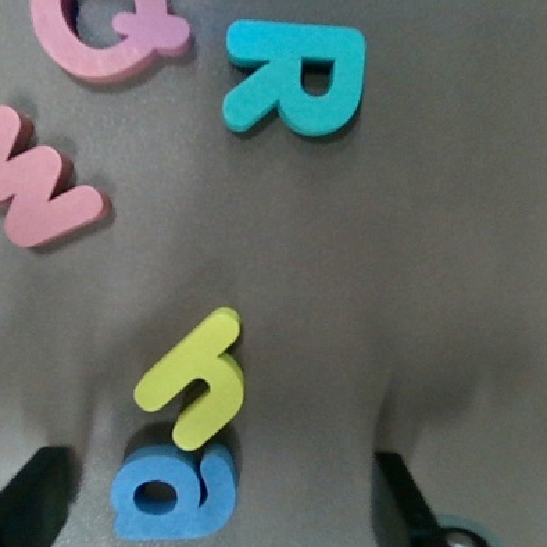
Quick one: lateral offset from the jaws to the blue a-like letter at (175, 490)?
Left by 1.1 centimeters
